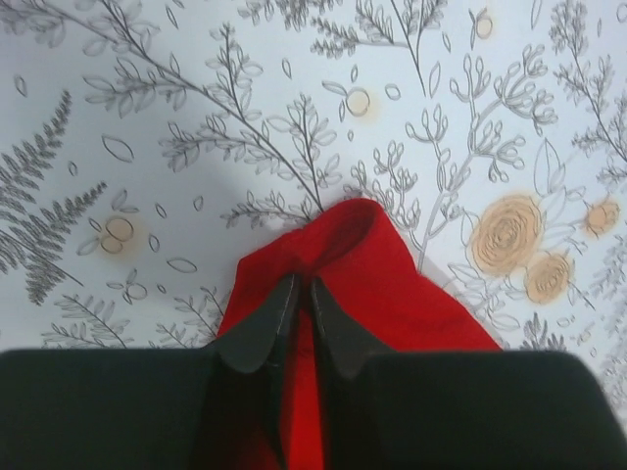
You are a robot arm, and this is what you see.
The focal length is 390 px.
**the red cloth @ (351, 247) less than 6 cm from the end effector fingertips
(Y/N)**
Y

